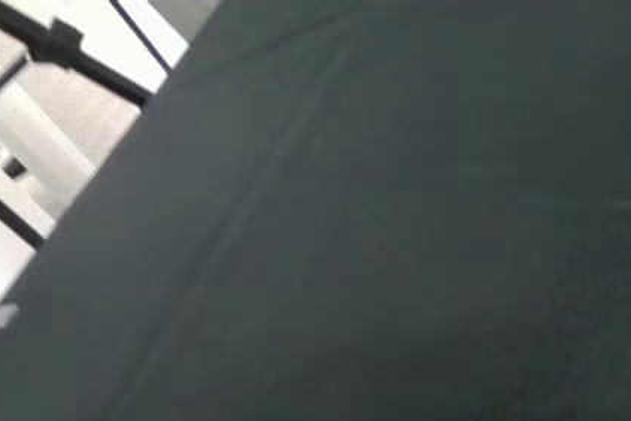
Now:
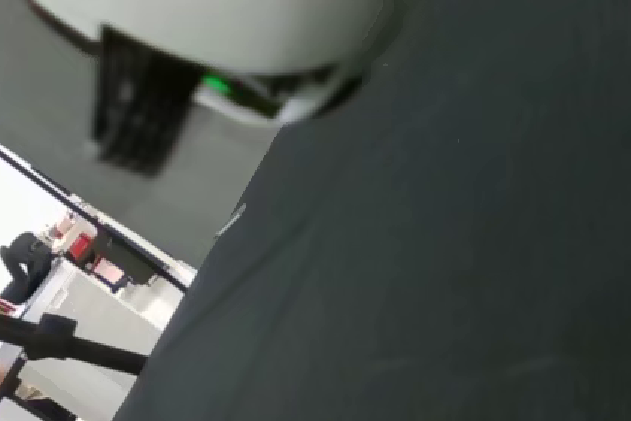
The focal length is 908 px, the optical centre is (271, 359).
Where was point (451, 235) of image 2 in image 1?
[550, 60]
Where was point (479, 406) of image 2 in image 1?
[581, 221]
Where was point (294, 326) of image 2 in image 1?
[359, 103]
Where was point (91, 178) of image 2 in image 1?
out of view
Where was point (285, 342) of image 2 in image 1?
[349, 117]
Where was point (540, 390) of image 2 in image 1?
out of view
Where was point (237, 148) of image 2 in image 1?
out of view
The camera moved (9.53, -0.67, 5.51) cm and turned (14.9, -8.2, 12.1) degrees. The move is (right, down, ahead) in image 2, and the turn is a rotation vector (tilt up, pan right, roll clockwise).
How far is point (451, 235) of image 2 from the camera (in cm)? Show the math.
Same point in image 1: (550, 60)
Lens distortion: small
With the camera's turn undone = (550, 60) rotated by (-14.9, 8.2, -12.1) degrees = (633, 233)
Disparity in x = 633 − 451 = 182 px
Pixels from centre = 633 − 271 = 362 px
Depth = (focal length × move right − pixels from centre × move ahead) ÷ disparity = (908 × 9.53 − 362 × 5.51) ÷ 182 = (8653.24 − 1994.62) ÷ 182 = 6658.62 ÷ 182 = 36.6 cm
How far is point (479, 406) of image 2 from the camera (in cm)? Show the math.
Same point in image 1: (581, 221)
Lens distortion: small
With the camera's turn undone = (581, 221) rotated by (-14.9, 8.2, -12.1) degrees = (715, 377)
Disparity in x = 715 − 479 = 236 px
Pixels from centre = 715 − 271 = 444 px
Depth = (focal length × move right − pixels from centre × move ahead) ÷ disparity = (908 × 9.53 − 444 × 5.51) ÷ 236 = (8653.24 − 2446.44) ÷ 236 = 6206.8 ÷ 236 = 26.3 cm
